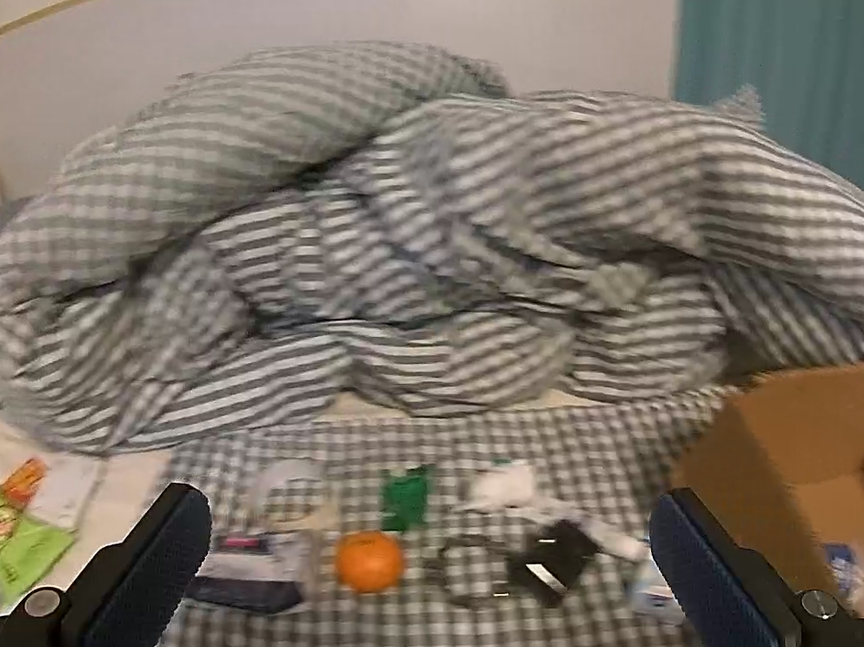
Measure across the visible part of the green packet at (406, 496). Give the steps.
True span ~ 5.9 cm
Edges: (404, 533), (408, 468)
Apparent span = sqrt((408 - 404)**2 + (533 - 468)**2) = 65 px
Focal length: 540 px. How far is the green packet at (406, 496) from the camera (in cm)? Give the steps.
Depth = focal length * true span / apparent span = 540 * 5.9 / 65 = 49.0 cm
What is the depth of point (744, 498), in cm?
32.9
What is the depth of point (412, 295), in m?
0.549
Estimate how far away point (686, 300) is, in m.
0.535
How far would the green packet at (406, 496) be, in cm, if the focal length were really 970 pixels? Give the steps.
Depth = focal length * true span / apparent span = 970 * 5.9 / 65 = 88.0 cm
